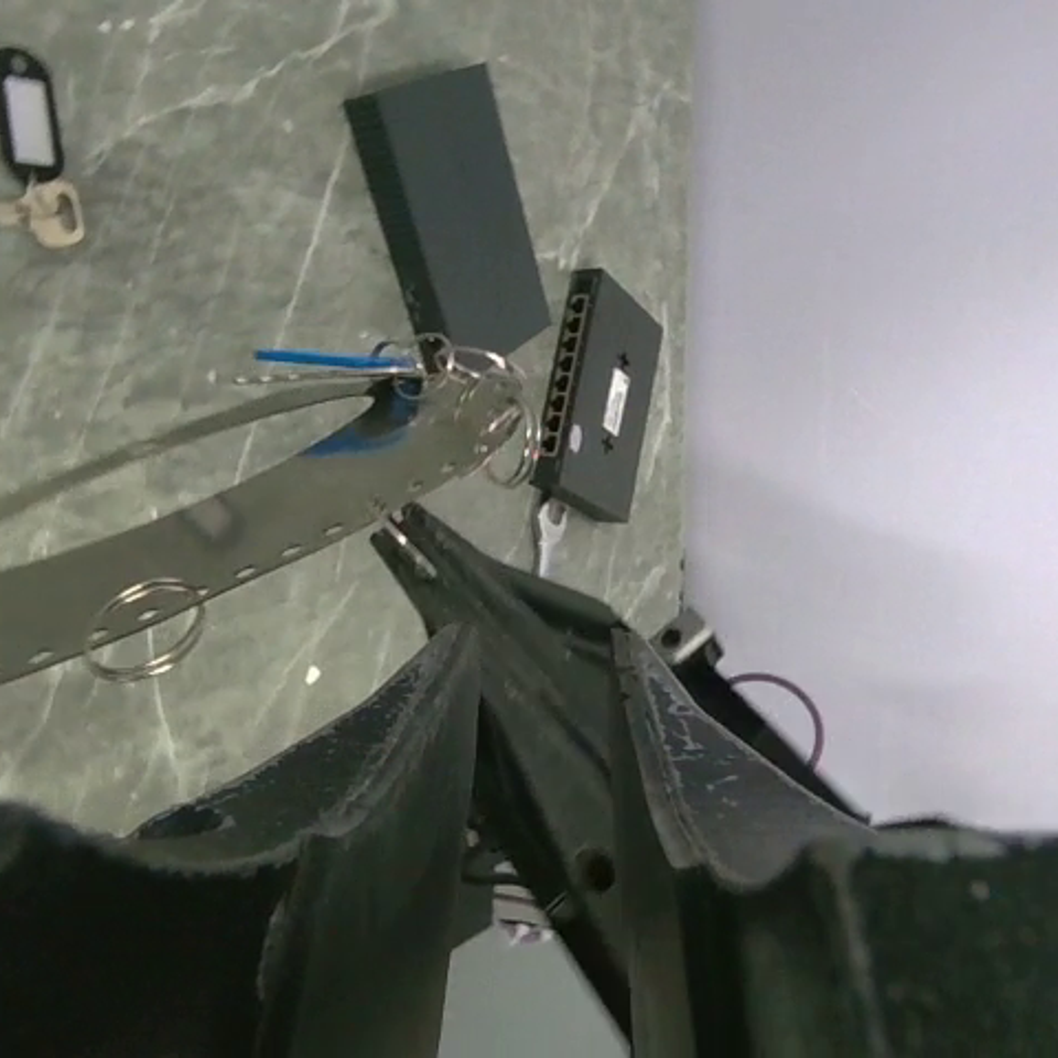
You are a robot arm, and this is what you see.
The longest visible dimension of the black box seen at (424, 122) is 148 millimeters.
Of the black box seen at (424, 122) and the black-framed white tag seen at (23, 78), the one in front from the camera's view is the black-framed white tag.
